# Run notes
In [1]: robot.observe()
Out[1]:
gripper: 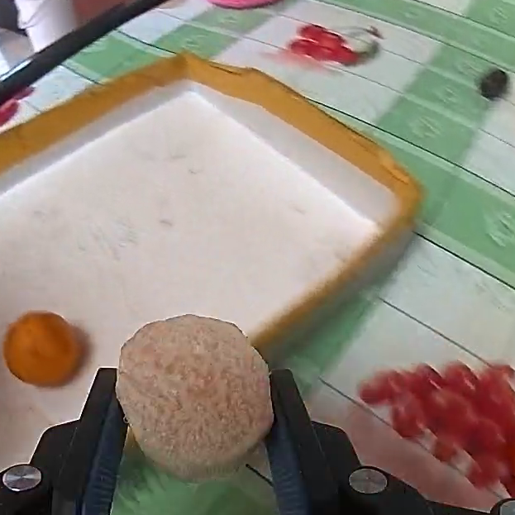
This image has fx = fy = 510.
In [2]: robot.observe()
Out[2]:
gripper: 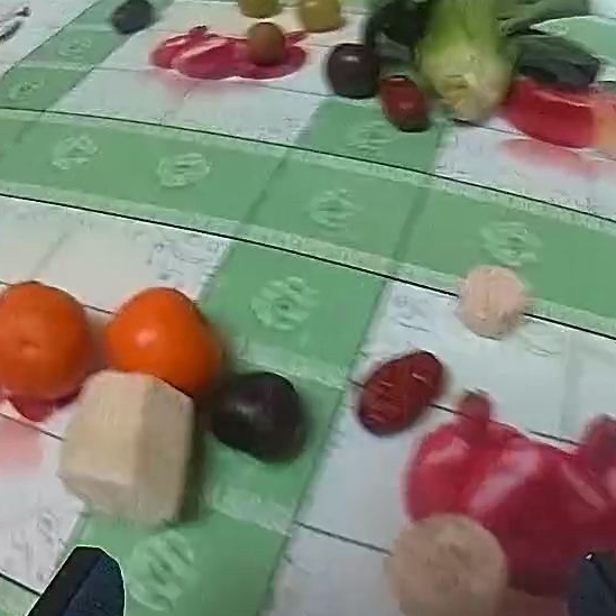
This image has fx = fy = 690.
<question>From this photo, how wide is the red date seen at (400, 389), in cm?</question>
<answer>2.0cm</answer>
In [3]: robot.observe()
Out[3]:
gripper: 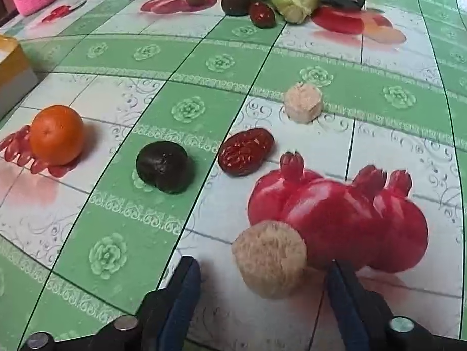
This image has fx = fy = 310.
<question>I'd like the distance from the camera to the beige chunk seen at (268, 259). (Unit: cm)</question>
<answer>11.4cm</answer>
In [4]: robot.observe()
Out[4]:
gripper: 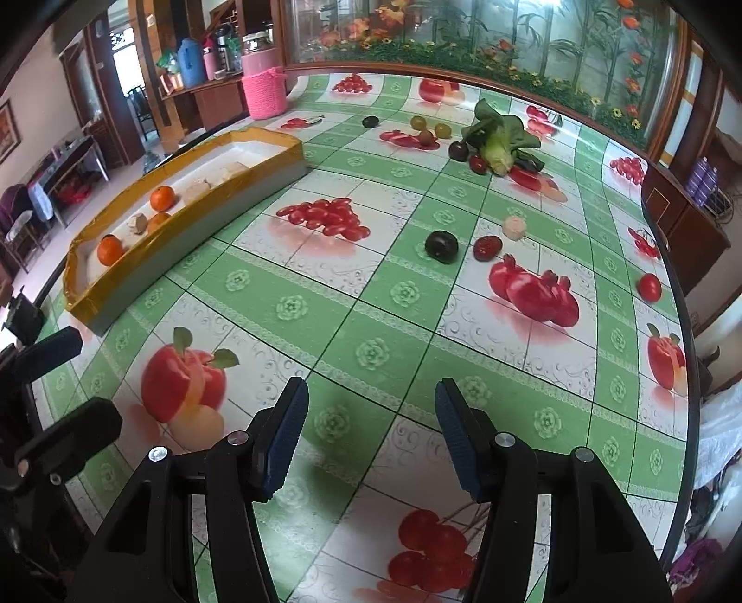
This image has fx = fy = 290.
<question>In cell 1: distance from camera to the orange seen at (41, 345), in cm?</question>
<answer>19.7cm</answer>
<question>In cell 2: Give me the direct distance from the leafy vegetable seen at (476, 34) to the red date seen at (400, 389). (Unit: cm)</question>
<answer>18.2cm</answer>
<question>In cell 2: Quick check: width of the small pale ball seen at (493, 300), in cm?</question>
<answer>2.4cm</answer>
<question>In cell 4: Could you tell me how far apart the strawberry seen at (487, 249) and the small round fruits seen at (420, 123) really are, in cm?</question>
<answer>27.6cm</answer>
